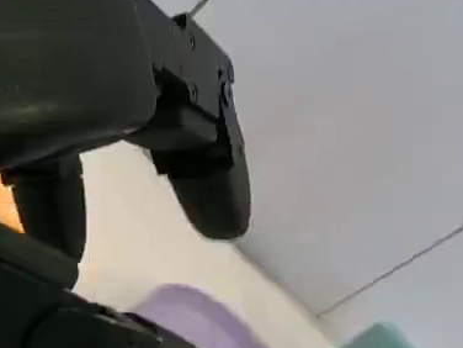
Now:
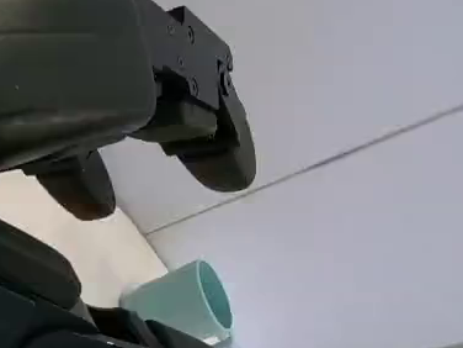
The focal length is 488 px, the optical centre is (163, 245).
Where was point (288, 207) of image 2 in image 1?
[459, 266]
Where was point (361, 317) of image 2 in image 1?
out of view
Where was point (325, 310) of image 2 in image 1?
out of view
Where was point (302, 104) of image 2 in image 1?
[451, 167]
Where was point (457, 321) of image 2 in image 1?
out of view
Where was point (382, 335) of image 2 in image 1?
out of view
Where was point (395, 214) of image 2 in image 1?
out of view
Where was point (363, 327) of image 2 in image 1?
out of view
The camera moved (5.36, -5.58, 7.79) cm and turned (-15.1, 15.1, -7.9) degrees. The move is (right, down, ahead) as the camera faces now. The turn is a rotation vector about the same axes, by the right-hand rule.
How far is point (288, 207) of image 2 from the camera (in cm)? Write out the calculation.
In image 1: (459, 266)
Lens distortion: too large to triangulate
Depth by eye ~ 58.0 cm
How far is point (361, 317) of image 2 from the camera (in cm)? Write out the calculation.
In image 1: out of view, so can't triangulate
Depth by eye ~ 69.3 cm
